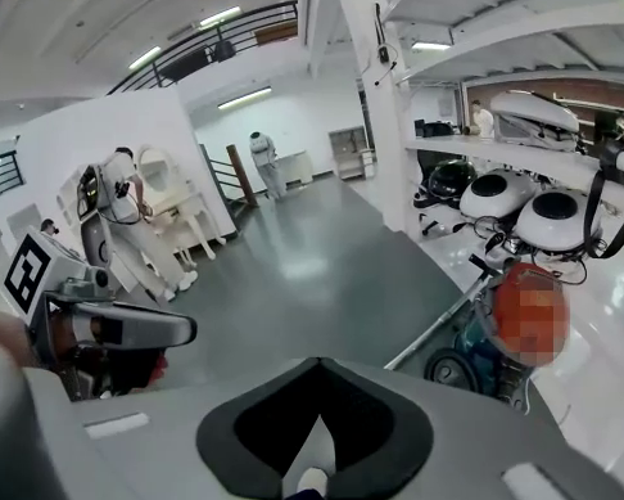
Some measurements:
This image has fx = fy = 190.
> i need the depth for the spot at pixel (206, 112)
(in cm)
400cm or so.
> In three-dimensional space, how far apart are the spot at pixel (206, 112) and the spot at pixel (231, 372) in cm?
They're about 559cm apart.
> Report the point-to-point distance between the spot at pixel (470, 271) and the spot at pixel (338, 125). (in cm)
They're about 482cm apart.
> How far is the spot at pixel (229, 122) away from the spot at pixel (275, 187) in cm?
Estimated: 230cm.
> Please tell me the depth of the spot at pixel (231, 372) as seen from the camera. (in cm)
It's about 89cm away.
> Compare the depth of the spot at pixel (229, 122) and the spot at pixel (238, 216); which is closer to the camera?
The spot at pixel (238, 216) is the nearer one.
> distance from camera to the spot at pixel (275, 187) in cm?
Depth: 391cm.
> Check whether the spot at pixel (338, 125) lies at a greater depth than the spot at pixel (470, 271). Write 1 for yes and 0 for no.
1
